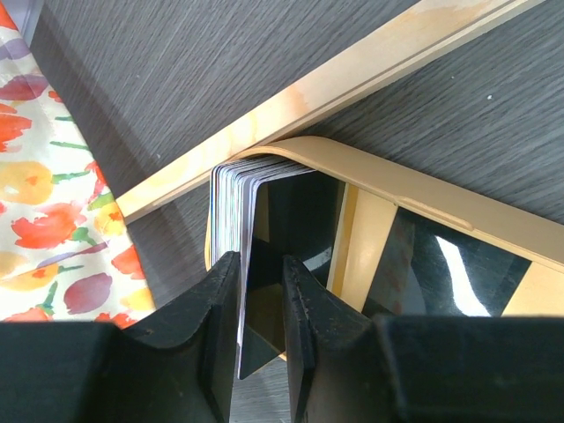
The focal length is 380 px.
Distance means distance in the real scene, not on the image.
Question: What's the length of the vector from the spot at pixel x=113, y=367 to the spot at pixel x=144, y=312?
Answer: Around 209 mm.

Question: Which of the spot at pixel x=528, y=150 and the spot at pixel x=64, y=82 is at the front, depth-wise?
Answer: The spot at pixel x=528, y=150 is in front.

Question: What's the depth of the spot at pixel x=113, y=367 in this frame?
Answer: I'd estimate 34 mm.

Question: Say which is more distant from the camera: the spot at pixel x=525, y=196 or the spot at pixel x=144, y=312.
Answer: The spot at pixel x=144, y=312, I'd say.

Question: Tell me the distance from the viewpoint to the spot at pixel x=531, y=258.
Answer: Approximately 118 mm.

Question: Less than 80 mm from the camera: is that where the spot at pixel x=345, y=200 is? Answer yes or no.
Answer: no

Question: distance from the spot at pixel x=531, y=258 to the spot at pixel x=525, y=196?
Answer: Straight line: 39 mm.

